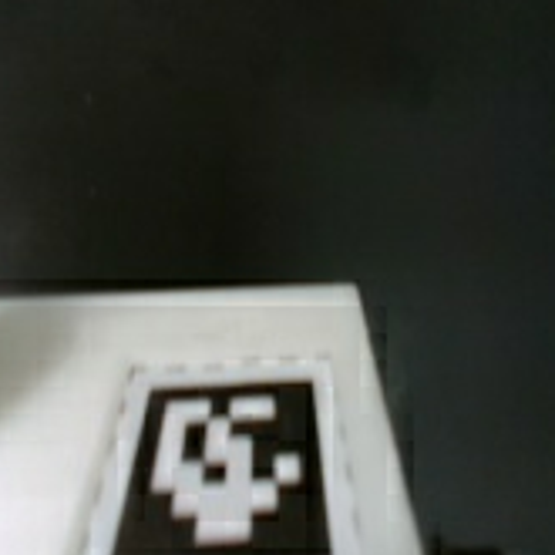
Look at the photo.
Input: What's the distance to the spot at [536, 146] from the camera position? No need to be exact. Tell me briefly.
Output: 13 cm, roughly.
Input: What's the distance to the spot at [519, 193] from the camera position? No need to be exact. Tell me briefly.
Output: 13 cm, roughly.
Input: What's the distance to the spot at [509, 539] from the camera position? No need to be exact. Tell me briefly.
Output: 15 cm, roughly.
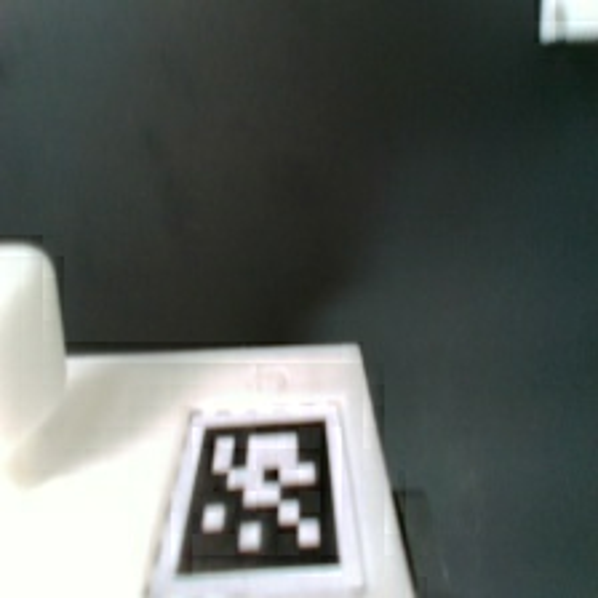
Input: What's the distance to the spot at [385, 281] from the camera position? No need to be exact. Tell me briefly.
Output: 11 cm, roughly.
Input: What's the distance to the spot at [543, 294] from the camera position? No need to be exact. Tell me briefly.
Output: 11 cm, roughly.
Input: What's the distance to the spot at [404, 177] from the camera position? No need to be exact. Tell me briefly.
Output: 11 cm, roughly.
